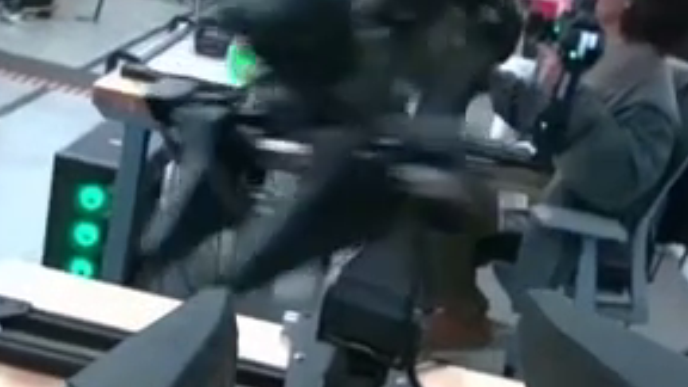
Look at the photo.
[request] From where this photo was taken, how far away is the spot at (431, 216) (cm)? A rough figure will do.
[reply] Around 34 centimeters
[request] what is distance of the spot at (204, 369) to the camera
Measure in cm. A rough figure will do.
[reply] Around 8 centimeters
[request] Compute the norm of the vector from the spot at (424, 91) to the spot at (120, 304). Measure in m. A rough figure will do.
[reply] Around 0.54 meters
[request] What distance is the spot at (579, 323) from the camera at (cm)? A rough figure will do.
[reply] Around 9 centimeters
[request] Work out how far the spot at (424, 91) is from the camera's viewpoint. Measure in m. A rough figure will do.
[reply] Around 0.39 meters
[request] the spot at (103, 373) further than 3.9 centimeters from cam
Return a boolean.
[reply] True
